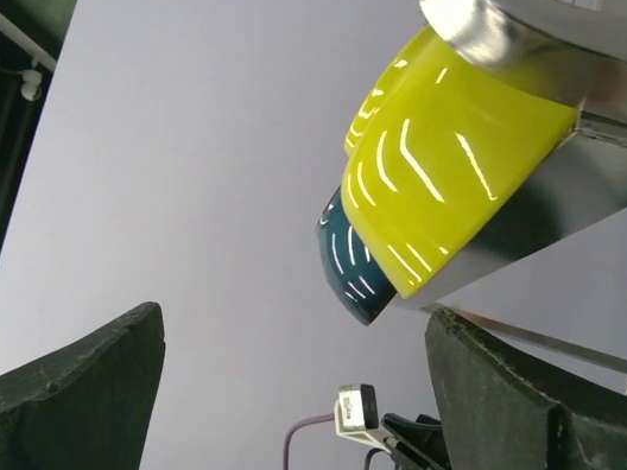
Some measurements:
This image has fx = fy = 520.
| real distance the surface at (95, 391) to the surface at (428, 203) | 10 cm |
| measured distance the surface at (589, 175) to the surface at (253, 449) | 70 cm |
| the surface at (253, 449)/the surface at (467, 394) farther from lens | the surface at (253, 449) |
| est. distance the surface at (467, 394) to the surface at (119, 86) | 79 cm |
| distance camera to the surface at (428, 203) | 15 cm |
